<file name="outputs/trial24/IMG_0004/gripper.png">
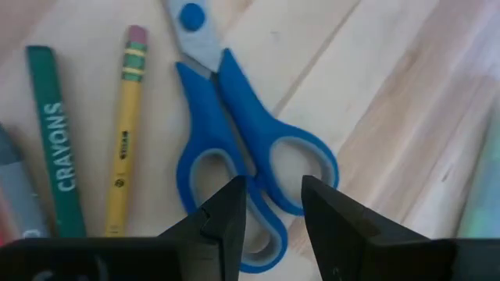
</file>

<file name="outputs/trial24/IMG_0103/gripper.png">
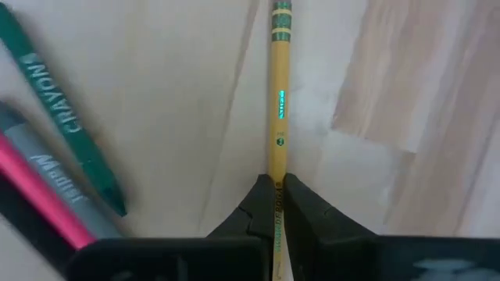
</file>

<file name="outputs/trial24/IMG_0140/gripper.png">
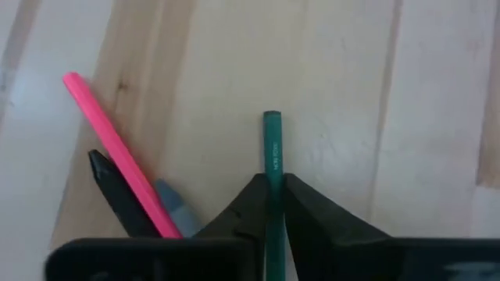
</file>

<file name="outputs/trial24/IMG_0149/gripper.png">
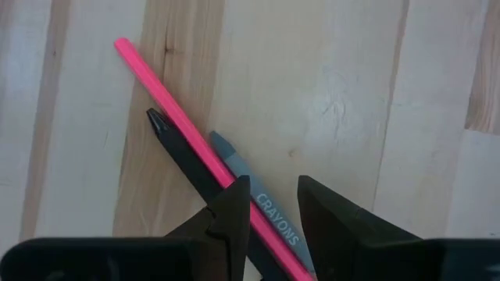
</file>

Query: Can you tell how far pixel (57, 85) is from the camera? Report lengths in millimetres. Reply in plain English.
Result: Its depth is about 123 mm.
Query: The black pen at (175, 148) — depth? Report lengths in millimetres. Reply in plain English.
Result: 124 mm, roughly.
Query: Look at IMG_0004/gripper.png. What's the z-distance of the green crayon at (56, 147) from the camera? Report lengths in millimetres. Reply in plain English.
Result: 89 mm, roughly.
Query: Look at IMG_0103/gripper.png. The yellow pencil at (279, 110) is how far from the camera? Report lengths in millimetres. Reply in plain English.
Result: Depth: 98 mm.
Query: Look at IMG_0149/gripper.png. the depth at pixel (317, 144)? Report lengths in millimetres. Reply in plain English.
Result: The camera is 132 mm from pixel (317, 144).
